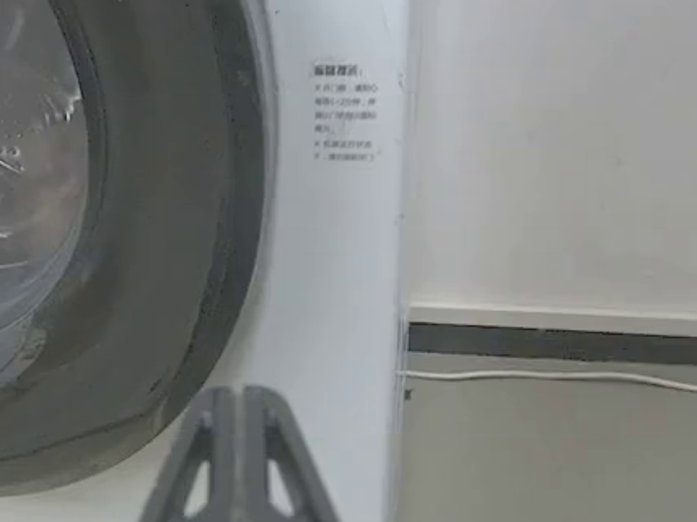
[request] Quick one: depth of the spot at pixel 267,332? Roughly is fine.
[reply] The camera is separated from the spot at pixel 267,332 by 45 centimeters.
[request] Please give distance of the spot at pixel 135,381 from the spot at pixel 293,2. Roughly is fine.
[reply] From the spot at pixel 135,381 to the spot at pixel 293,2 it is 20 centimeters.
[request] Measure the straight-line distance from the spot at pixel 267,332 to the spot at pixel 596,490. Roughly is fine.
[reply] The spot at pixel 267,332 and the spot at pixel 596,490 sit about 53 centimeters from each other.
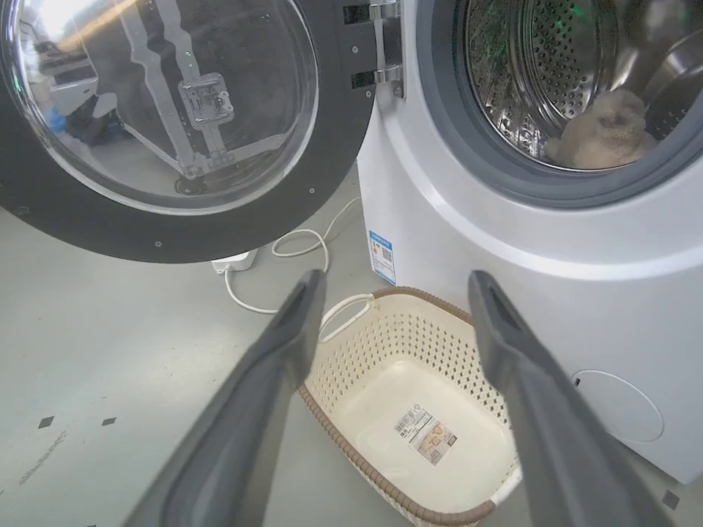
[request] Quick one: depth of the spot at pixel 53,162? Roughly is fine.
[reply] The camera is separated from the spot at pixel 53,162 by 38 centimeters.
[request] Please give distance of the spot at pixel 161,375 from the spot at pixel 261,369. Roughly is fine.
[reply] From the spot at pixel 161,375 to the spot at pixel 261,369 it is 73 centimeters.
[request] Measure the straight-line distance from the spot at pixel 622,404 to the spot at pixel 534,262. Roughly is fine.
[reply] The spot at pixel 622,404 and the spot at pixel 534,262 sit about 21 centimeters from each other.
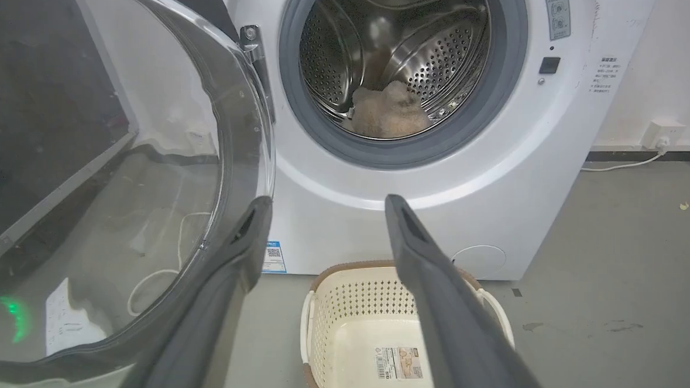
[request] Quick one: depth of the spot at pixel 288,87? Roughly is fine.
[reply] The camera is separated from the spot at pixel 288,87 by 42 centimeters.
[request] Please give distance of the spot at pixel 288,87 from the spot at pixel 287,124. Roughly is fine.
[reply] From the spot at pixel 288,87 to the spot at pixel 287,124 it is 6 centimeters.
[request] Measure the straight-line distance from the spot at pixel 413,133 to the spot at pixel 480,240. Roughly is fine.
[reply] The spot at pixel 413,133 and the spot at pixel 480,240 sit about 25 centimeters from each other.
